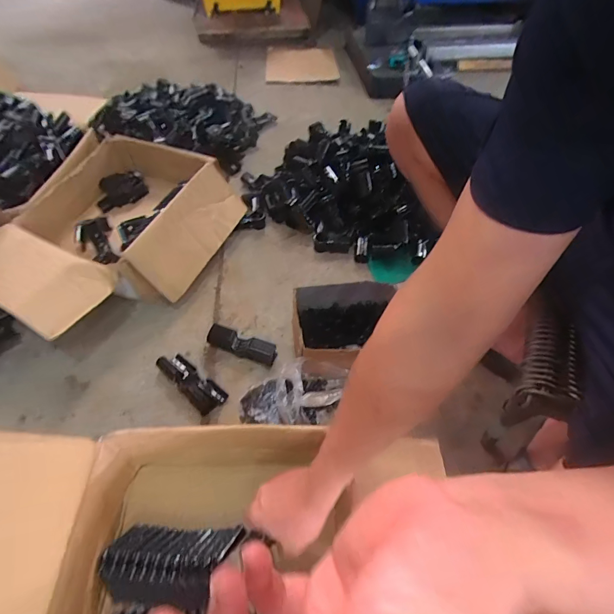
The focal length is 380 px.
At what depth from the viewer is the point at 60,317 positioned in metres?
0.65

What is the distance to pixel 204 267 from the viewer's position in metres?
0.81

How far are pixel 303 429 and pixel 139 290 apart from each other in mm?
459

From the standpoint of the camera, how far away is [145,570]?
0.50 m

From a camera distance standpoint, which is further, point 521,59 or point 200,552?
point 200,552

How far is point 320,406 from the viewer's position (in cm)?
65.0

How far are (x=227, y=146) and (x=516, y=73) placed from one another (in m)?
0.95

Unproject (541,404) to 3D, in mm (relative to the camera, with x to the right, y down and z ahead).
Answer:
(286, 119, 465)

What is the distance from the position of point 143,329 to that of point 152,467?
11.07 inches

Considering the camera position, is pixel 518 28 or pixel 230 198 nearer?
pixel 230 198

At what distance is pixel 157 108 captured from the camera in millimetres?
1180

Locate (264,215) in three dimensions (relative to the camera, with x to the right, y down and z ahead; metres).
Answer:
(-0.102, -0.222, 0.926)

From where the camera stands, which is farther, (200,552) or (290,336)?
(290,336)

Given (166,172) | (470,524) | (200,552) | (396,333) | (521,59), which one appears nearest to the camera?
(470,524)

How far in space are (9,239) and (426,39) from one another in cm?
153.4

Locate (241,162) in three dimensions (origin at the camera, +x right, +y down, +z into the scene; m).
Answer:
(-0.192, -0.423, 1.117)

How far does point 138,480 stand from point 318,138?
0.86m

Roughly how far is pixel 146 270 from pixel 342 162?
495mm

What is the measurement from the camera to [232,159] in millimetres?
1078

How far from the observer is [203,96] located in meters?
1.23

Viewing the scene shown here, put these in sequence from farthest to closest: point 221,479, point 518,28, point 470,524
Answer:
1. point 518,28
2. point 221,479
3. point 470,524

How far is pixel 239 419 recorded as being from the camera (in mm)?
639

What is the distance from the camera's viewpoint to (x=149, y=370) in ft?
2.31
